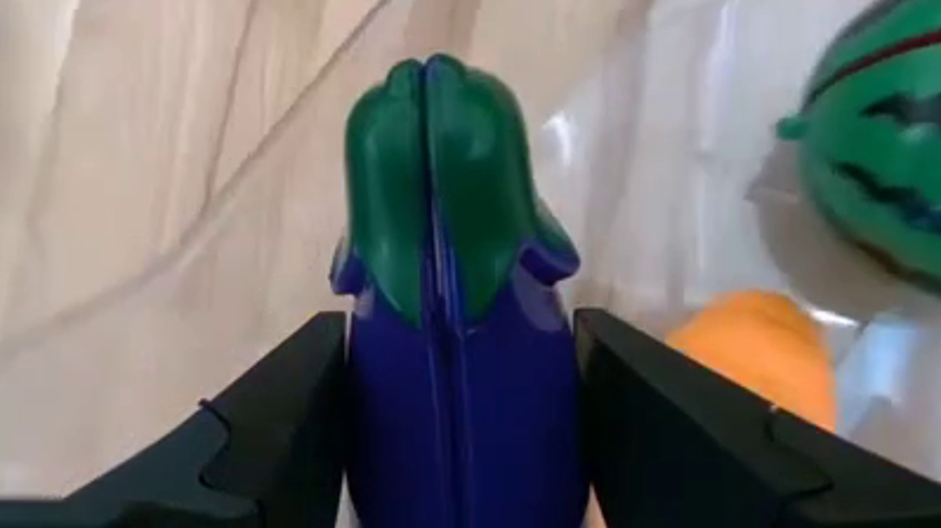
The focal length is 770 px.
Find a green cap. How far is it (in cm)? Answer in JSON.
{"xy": [395, 203], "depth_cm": 8.3}
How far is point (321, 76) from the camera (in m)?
0.223
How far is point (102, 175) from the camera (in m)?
0.242
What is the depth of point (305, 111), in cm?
22.3
